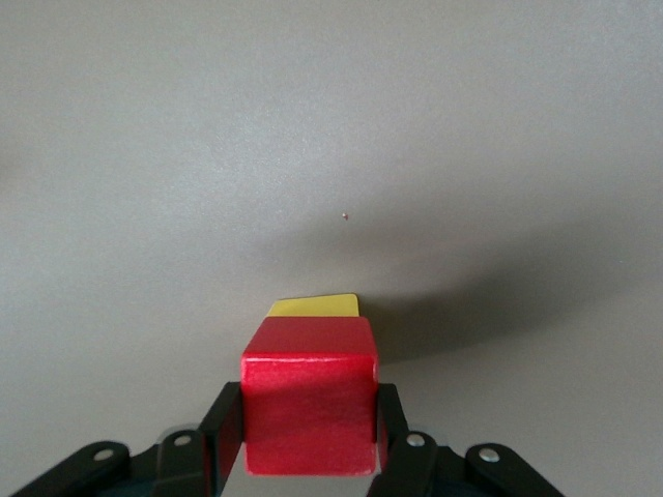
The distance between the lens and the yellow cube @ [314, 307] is 22.4 centimetres.
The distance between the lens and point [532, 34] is 21.7 centimetres.
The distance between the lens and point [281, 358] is 14.9 centimetres.
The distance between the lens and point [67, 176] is 23.3 centimetres.
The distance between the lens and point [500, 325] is 24.4 centimetres.
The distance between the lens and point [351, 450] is 15.2 centimetres.
